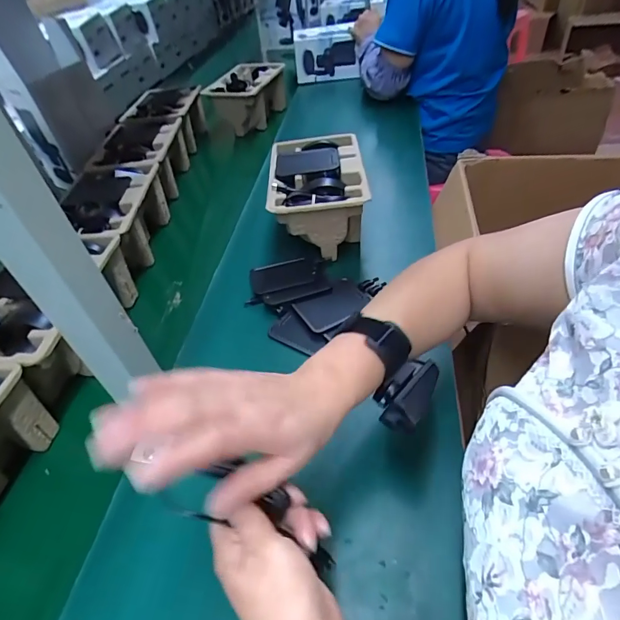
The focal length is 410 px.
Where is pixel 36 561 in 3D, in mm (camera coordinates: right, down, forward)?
(-294, 270, 440)

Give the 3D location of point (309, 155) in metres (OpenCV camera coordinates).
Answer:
(-0.001, -0.254, 0.673)

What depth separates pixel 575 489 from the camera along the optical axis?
196 mm

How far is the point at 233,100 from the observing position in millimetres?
976

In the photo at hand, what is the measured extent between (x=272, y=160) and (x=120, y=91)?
851mm

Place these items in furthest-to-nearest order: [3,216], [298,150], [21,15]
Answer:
[21,15]
[298,150]
[3,216]

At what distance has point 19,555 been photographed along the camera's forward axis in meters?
0.434

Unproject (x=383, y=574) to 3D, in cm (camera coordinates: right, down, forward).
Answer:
(6.1, 22.0, 34.1)

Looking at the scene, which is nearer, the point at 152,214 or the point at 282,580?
the point at 282,580

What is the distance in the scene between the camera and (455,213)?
743mm

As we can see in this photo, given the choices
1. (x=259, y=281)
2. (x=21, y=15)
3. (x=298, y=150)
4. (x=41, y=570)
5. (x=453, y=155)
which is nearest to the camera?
(x=41, y=570)

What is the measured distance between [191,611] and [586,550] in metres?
0.365

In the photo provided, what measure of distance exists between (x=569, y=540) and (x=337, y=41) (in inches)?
53.62

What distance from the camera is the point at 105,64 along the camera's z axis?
1.273 m

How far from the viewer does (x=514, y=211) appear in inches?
29.51

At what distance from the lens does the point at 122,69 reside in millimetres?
1328

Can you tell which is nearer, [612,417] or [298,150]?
[612,417]

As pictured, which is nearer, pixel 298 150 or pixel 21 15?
pixel 298 150

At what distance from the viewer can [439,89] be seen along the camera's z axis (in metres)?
1.004

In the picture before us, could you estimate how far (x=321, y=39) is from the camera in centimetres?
123.7

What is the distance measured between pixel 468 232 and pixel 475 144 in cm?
59.8

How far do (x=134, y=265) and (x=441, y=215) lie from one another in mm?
538
